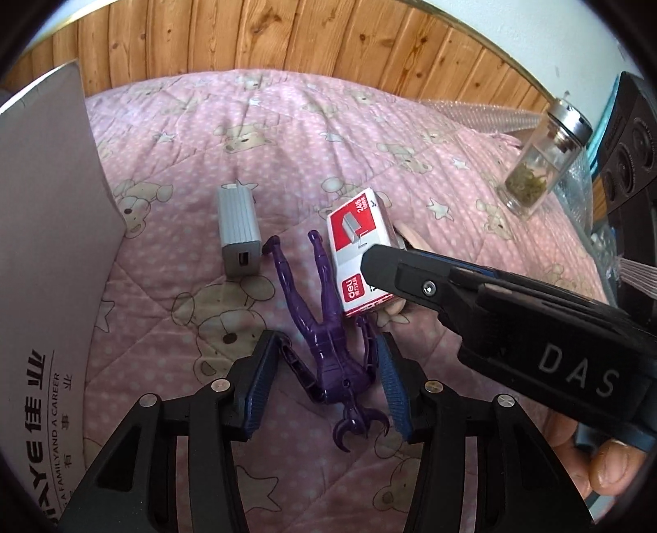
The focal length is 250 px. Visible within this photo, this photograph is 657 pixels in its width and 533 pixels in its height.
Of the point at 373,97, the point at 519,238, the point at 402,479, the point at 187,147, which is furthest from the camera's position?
the point at 373,97

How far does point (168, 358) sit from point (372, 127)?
319 millimetres

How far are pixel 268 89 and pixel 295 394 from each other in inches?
14.86

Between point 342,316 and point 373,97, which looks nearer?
point 342,316

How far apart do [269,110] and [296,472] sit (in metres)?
0.332

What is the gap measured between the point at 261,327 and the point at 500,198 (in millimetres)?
346

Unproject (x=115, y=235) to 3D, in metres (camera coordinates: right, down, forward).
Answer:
(-0.134, -0.020, 0.117)

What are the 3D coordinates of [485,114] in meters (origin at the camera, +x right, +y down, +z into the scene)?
(0.370, -0.360, 0.432)

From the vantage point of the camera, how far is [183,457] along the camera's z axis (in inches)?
3.04

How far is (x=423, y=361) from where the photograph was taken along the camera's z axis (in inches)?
5.24

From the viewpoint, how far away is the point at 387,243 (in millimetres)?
126

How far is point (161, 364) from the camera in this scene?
9.9 centimetres

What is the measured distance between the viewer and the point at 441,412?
0.062m

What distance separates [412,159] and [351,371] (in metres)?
0.244

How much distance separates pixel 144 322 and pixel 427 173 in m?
0.288

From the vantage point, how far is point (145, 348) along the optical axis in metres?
0.100

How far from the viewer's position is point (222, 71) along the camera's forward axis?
321 mm

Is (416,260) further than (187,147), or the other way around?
(187,147)

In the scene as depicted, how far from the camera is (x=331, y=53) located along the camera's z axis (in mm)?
335

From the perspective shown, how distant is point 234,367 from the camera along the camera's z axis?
0.087 metres

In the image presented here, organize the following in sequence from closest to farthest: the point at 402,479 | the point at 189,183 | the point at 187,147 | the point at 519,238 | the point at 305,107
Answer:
the point at 402,479 < the point at 189,183 < the point at 187,147 < the point at 519,238 < the point at 305,107

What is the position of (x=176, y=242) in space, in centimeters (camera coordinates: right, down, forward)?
(-9.4, -1.5, 13.7)

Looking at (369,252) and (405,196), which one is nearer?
(369,252)
